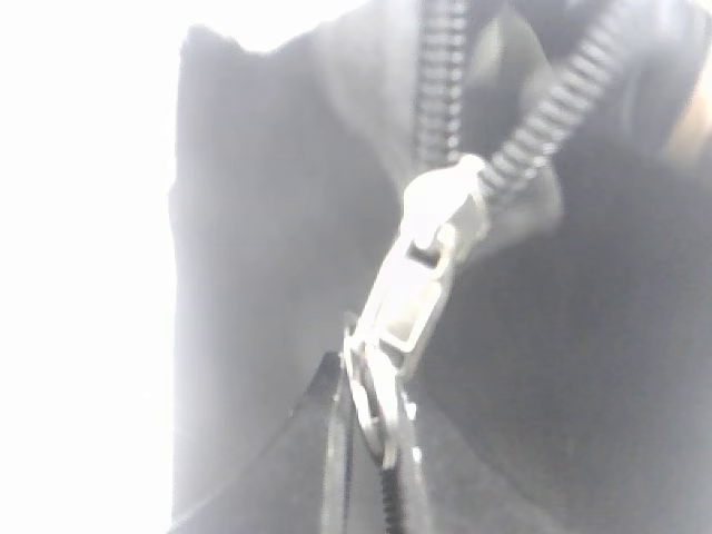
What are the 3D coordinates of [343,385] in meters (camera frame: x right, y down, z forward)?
(-0.002, 0.025, 0.100)

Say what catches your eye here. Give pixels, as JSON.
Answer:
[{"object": "zipper teeth", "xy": [556, 100]}]

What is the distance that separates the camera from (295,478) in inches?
2.87

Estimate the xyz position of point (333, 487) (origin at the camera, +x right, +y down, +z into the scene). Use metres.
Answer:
(-0.003, 0.031, 0.071)

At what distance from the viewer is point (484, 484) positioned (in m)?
0.073

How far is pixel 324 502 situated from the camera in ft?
0.220

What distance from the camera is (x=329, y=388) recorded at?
0.099 metres

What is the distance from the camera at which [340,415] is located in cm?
9.1

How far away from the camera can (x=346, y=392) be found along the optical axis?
0.099m

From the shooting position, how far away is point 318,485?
2.79 inches

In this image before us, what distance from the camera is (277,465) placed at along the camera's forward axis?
0.077m
